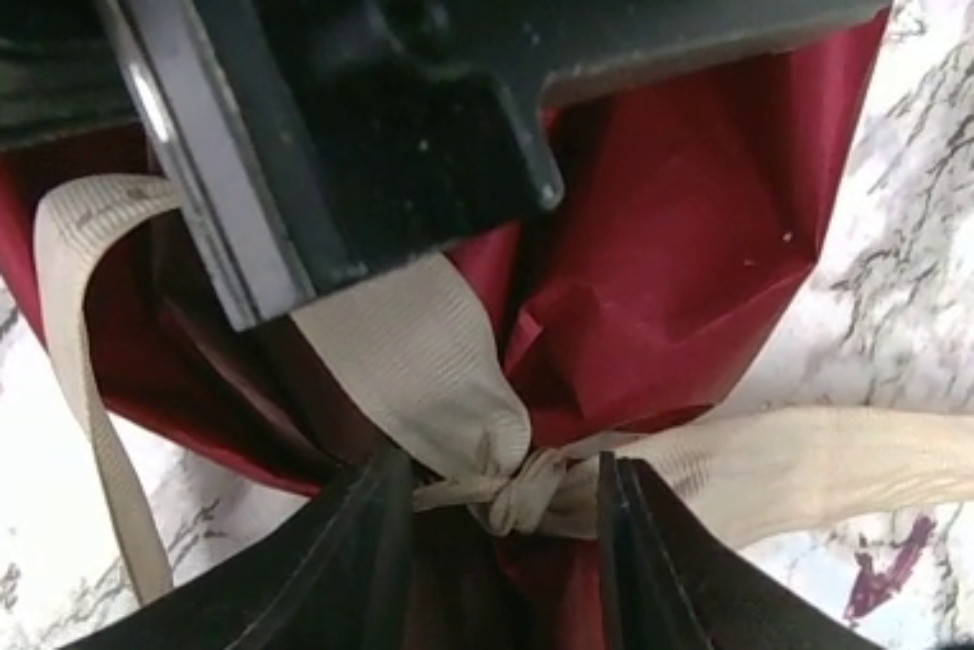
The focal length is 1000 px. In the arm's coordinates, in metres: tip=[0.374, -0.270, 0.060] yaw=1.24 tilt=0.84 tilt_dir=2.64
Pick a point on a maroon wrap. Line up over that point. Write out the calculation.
Maroon wrap: at (633, 302)
Spot straight below the gripper: (503, 480)
Error right in the picture ≈ 0.017 m
Error up in the picture ≈ 0.026 m
Picture right, in the arm's axes = (cos(yaw), sin(yaw)) = (cos(1.24), sin(1.24)) = (0.325, 0.946)
Picture up, in the arm's axes = (-sin(yaw), cos(yaw)) = (-0.946, 0.325)
Move = error right · picture right + error up · picture up = 0.017 · (0.325, 0.946) + 0.026 · (-0.946, 0.325) = (-0.019, 0.025) m
Target = tip + move = (0.374, -0.270) + (-0.019, 0.025) = (0.355, -0.245) m
Distance to move = √((-0.019)² + 0.025²) = 0.031 m
Lined up before moving (within 0.02 m)? 0.031 ≥ 0.02, so no
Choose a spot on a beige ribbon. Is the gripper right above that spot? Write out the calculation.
Beige ribbon: at (406, 342)
Spot straight below the gripper: (503, 480)
Error right in the picture ≈ -0.014 m
Error up in the picture ≈ 0.020 m
Picture right, in the arm's axes = (cos(yaw), sin(yaw)) = (cos(1.24), sin(1.24)) = (0.325, 0.946)
Picture up, in the arm's axes = (-sin(yaw), cos(yaw)) = (-0.946, 0.325)
Move = error right · picture right + error up · picture up = -0.014 · (0.325, 0.946) + 0.020 · (-0.946, 0.325) = (-0.023, -0.007) m
Target = tip + move = (0.374, -0.270) + (-0.023, -0.007) = (0.351, -0.277) m
Distance to move = √((-0.023)² + (-0.007)²) = 0.024 m
Lined up (within 0.02 m)? 0.024 ≥ 0.02, so no
